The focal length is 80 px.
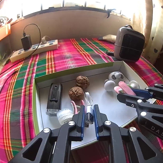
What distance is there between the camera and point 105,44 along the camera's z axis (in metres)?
0.401

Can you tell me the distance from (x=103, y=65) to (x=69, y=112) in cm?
14.3

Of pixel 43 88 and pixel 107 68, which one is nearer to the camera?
pixel 43 88

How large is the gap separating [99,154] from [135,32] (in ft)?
1.122

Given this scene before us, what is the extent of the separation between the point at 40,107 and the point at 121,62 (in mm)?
239

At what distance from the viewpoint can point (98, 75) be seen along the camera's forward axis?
21.1 cm

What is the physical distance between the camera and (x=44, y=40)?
1.070 ft

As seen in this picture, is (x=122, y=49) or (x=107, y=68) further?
(x=122, y=49)

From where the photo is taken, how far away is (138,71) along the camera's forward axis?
9.68 inches

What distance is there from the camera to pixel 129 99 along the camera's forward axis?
11.1 centimetres

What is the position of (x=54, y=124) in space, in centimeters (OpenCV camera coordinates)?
(-4.8, 7.5, 12.3)

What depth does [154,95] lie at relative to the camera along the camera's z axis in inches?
3.93

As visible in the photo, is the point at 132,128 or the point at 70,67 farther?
the point at 70,67

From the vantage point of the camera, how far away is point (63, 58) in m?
0.271

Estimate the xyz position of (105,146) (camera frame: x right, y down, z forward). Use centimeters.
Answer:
(3.8, 10.8, 9.8)

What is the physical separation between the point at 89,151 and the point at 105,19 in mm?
662

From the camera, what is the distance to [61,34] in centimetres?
45.3
